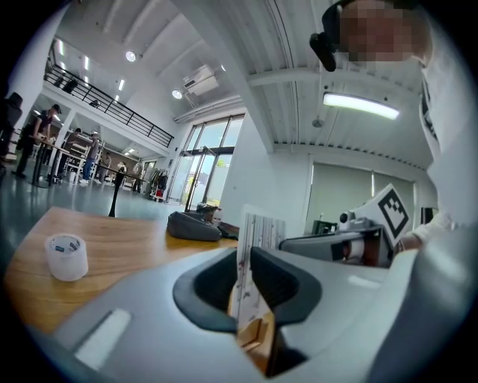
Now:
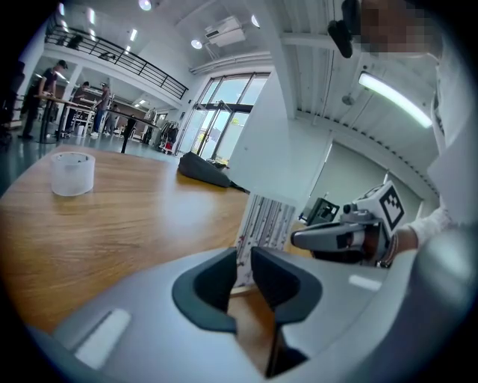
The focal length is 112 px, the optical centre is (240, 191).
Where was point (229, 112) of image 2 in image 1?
[214, 156]
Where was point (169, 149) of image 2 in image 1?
[160, 197]
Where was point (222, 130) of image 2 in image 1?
[209, 173]
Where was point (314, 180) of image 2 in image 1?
[306, 204]
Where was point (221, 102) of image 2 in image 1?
[205, 148]
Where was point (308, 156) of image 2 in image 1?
[294, 183]
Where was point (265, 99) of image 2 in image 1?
[244, 138]
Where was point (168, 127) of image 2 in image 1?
[157, 175]
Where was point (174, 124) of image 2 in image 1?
[163, 172]
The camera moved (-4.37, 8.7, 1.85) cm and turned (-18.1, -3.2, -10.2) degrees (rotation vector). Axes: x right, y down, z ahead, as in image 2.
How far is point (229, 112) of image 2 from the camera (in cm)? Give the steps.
In image 1: (214, 156)
Lens distortion: too large to triangulate
Depth by eye ≈ 345.8 cm
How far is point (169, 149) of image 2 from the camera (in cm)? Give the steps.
In image 1: (160, 197)
Lens distortion: too large to triangulate
Depth by eye ≈ 408.2 cm
